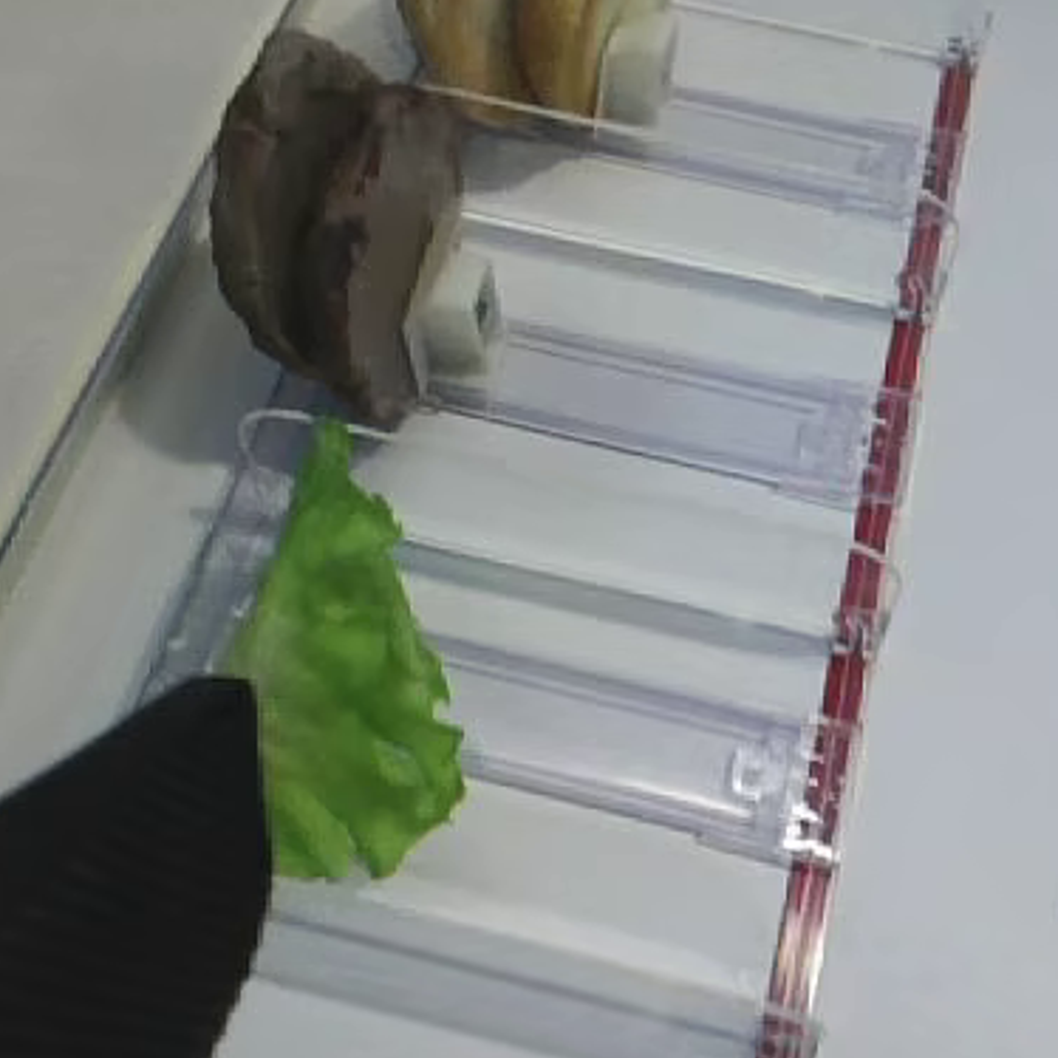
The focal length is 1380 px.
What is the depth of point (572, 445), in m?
0.41
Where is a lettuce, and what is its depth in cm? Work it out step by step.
Position in the image: (357, 739)
Opposite edges: (289, 506), (387, 872)
Size in the image = √((387 − 289)² + (872 − 506)²) = 379 px
Actual size ≈ 8.8 cm
Distance from the camera = focal length × actual size ÷ size in the image = 1380 × 8.8 ÷ 379 = 32.0 cm
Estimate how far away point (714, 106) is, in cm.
48.1
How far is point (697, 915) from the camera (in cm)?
35.2
